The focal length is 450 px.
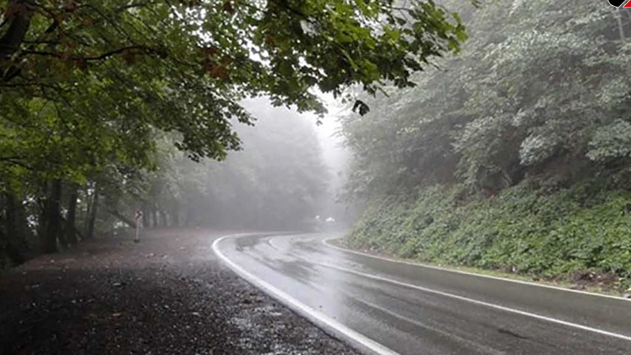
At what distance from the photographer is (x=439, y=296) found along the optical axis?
907 centimetres

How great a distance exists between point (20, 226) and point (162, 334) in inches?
541

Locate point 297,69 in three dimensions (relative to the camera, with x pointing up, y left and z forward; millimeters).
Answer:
(1066, 172, 4414)

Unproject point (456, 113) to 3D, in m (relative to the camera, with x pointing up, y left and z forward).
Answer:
(2.64, -5.84, 18.47)

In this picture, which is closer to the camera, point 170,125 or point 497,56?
point 170,125

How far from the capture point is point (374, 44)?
10.5 feet

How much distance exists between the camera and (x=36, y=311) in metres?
7.67

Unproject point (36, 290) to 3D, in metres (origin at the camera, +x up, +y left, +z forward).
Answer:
(-2.33, 5.73, 9.26)

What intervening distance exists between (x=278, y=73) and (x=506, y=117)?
11.8 metres

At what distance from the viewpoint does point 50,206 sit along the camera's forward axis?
15.3m

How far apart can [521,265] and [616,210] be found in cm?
281

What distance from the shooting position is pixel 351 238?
1013 inches

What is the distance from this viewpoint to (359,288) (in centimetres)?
988

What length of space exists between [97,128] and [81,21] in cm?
418

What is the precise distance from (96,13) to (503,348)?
6.52m

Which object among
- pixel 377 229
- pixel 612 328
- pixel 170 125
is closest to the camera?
pixel 612 328

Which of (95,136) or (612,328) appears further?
(95,136)

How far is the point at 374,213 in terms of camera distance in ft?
84.7

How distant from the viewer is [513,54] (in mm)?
12208

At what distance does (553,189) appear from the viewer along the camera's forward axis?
47.8ft

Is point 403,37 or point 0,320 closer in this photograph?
point 403,37

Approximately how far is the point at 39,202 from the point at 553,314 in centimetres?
1651

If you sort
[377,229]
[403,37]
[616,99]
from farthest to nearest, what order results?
[377,229] → [616,99] → [403,37]
